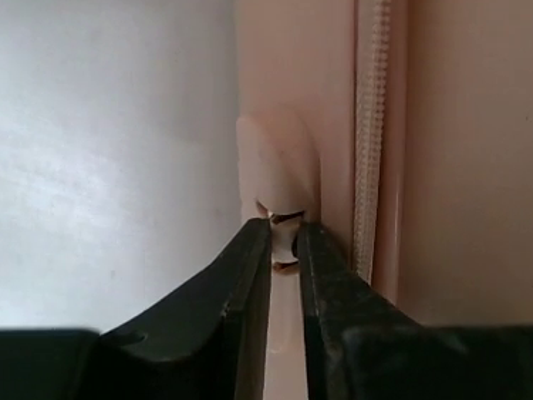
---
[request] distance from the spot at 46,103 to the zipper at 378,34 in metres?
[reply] ~0.122 metres.
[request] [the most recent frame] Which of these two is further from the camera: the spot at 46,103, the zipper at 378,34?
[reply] The spot at 46,103.
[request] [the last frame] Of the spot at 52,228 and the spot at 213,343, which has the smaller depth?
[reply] The spot at 213,343.
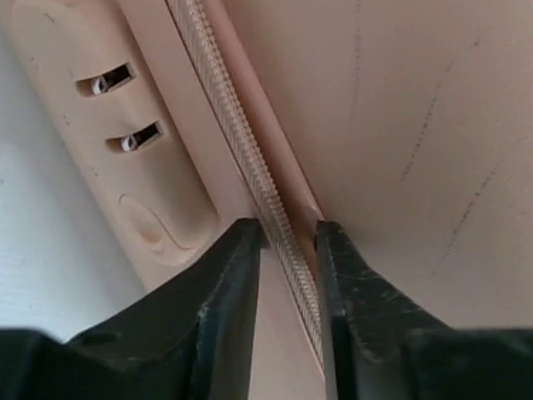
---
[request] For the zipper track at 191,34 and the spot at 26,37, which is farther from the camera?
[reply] The spot at 26,37.
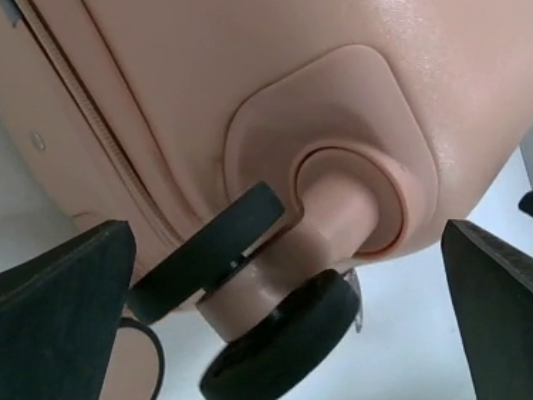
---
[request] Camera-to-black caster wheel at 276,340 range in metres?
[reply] ~0.149 metres.
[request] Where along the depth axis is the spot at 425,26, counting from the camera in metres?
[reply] ~0.171 metres.
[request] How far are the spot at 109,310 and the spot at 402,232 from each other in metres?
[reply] ~0.092 metres.
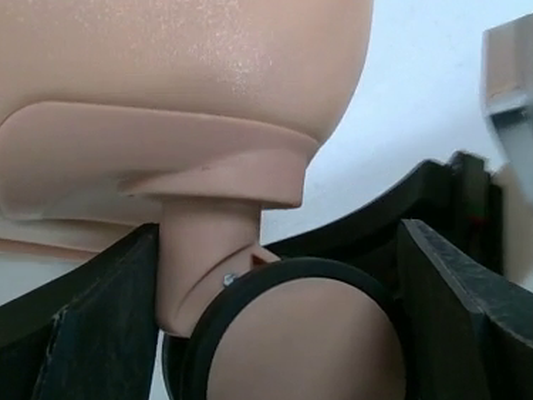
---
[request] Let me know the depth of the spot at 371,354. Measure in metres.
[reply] ~0.130 metres.
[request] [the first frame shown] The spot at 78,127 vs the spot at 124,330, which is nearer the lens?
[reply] The spot at 124,330.
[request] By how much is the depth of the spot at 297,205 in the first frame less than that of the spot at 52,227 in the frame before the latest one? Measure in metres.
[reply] 0.166 metres.
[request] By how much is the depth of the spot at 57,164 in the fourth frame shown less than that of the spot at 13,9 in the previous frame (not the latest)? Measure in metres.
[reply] 0.079 metres.
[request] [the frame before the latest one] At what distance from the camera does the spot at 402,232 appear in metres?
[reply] ~0.177 metres.
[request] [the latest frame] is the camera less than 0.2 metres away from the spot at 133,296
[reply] Yes.
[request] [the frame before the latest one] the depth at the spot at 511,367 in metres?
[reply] ~0.100 metres.
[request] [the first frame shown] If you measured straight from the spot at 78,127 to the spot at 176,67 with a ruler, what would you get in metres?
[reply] ~0.040 metres.
